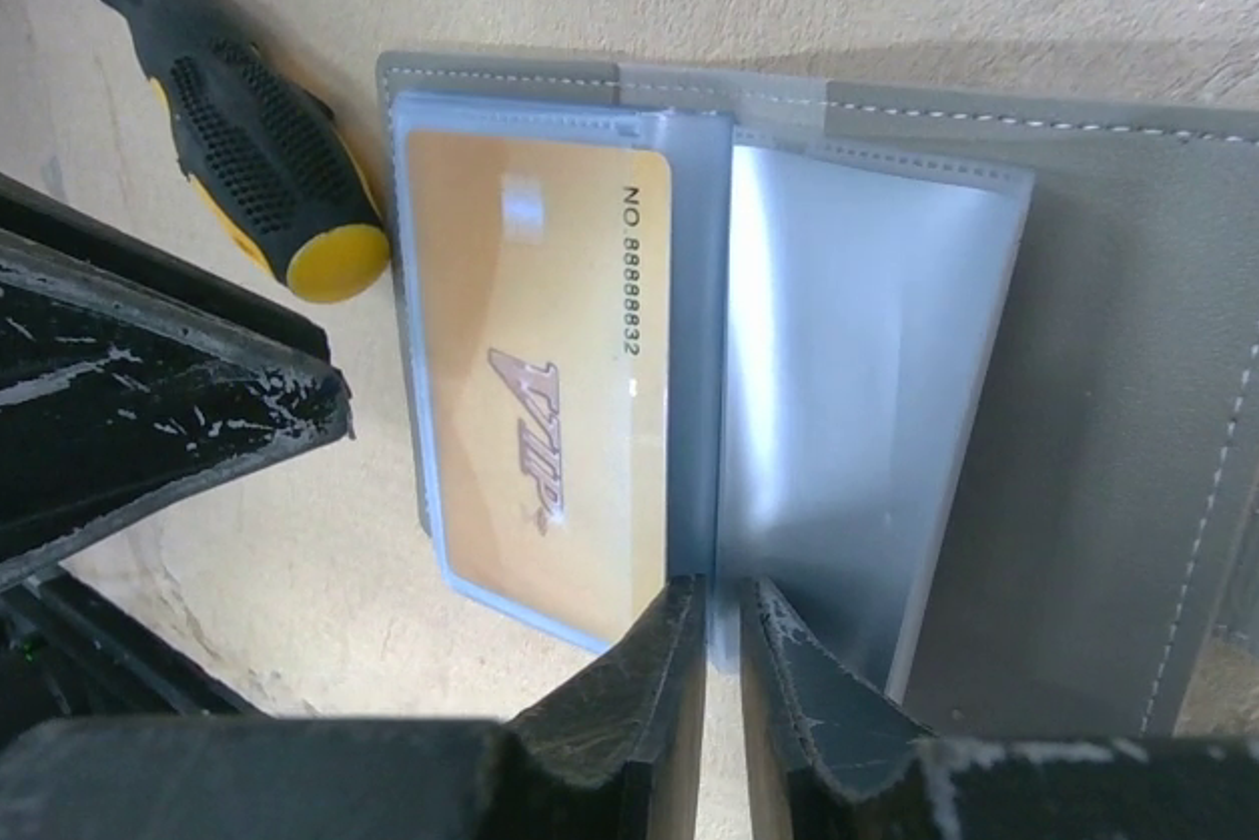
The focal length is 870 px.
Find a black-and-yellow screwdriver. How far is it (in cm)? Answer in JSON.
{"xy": [261, 151], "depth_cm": 16.2}
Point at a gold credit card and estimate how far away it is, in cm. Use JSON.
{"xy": [540, 215], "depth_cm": 13.3}
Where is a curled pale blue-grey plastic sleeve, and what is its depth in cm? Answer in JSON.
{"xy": [686, 135], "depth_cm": 11.8}
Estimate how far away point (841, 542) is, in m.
0.13
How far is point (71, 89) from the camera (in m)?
0.25
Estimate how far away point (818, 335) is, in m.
0.12
